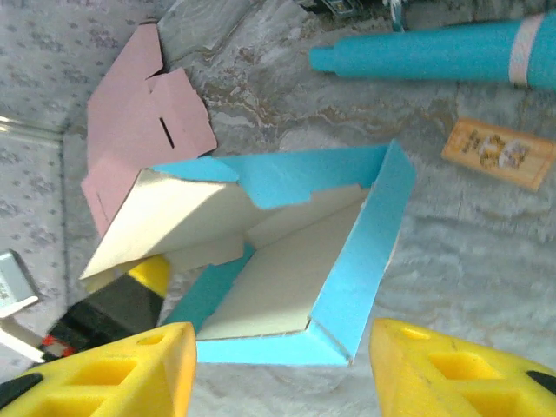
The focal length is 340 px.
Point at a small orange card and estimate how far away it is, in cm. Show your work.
Pixel: (510, 155)
Opposite edges: (491, 174), (507, 128)
Size in pixels = √((507 − 491)² + (174 − 128)²) = 49 px
Physical size ≈ 3.0 cm
Distance from the camera = focal length × physical size ÷ size in pixels = 340 × 3.0 ÷ 49 = 20.8 cm
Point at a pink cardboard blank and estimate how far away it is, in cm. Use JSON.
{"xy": [148, 117], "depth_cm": 46.6}
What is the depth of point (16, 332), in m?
0.22
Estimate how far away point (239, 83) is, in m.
0.39
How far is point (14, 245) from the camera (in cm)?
65.8
